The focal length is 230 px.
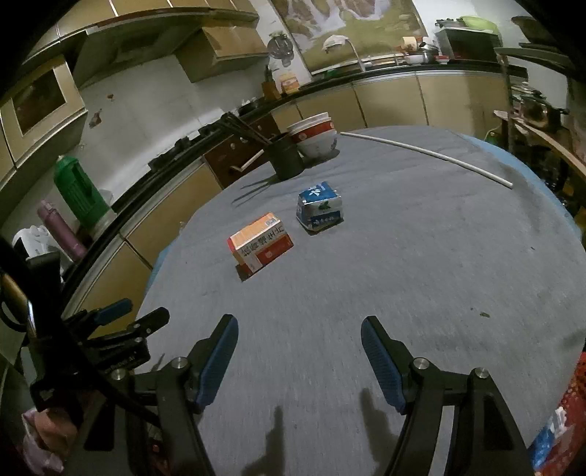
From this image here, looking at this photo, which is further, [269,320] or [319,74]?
[319,74]

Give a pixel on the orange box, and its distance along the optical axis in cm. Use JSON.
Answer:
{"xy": [261, 241], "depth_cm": 30.7}

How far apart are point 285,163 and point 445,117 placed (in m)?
1.256

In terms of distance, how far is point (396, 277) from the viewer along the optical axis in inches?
8.82

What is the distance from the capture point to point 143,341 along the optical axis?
0.139m

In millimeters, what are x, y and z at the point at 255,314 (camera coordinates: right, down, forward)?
(-51, 70, 270)

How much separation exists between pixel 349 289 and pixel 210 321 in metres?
0.193

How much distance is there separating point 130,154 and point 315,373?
4.501 feet

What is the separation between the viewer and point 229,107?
1500 mm

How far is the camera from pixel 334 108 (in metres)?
1.251

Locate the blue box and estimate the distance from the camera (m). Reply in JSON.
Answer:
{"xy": [319, 209], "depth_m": 0.314}

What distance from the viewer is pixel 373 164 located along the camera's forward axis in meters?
0.417

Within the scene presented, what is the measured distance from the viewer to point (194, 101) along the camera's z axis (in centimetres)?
121.0

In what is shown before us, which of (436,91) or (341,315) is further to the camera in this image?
(436,91)

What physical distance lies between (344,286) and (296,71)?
83.91 inches

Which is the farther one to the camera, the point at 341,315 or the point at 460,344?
the point at 341,315

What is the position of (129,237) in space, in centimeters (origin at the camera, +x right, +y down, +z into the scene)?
(-49.1, -6.0, 52.6)

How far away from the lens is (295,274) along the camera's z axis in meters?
0.291

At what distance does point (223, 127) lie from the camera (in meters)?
0.444
